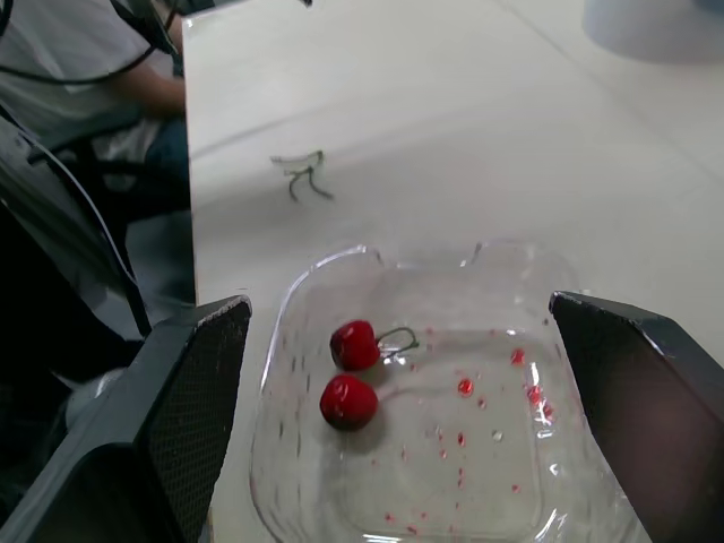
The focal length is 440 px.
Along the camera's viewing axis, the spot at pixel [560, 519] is 21.6 centimetres out.
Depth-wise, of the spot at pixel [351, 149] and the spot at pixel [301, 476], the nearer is the spot at pixel [301, 476].
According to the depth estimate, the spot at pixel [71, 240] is 86.5 centimetres from the camera.
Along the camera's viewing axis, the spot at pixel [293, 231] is 36.8 centimetres out.
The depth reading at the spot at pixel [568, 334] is 9.5 centimetres.
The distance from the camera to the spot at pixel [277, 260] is 35.2 centimetres.
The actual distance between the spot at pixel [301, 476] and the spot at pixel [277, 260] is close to 16.3 centimetres.
